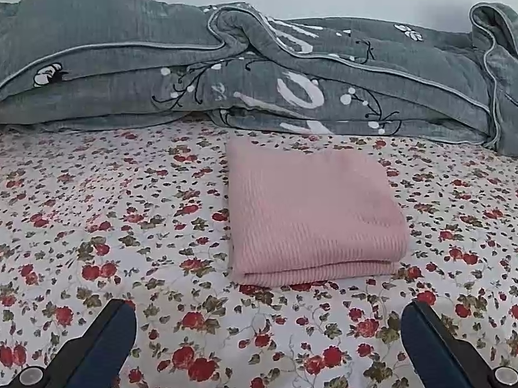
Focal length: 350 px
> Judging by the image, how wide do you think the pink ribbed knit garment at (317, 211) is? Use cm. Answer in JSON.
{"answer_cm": 18.9}
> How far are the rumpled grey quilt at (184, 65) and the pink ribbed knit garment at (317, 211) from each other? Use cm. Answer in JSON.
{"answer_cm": 44.7}
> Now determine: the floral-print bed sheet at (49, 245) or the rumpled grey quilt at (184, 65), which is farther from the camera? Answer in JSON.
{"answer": "rumpled grey quilt"}
